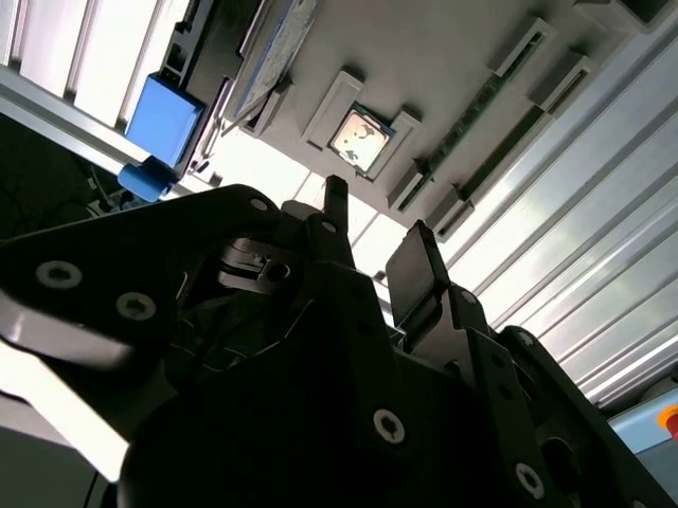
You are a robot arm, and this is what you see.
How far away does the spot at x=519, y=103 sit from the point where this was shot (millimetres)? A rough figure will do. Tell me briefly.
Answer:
Around 278 mm.
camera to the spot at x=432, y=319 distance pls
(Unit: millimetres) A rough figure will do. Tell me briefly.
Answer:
123 mm from the camera.
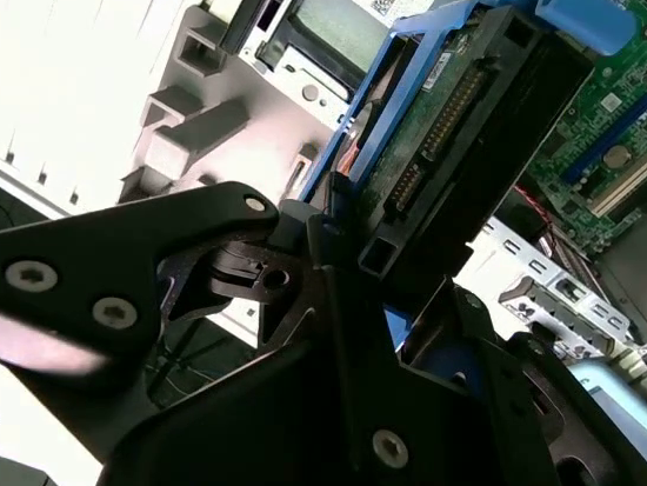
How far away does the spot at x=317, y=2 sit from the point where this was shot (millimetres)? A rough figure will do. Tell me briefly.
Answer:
Around 255 mm.
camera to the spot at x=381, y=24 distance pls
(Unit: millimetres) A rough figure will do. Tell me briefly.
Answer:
255 mm from the camera.
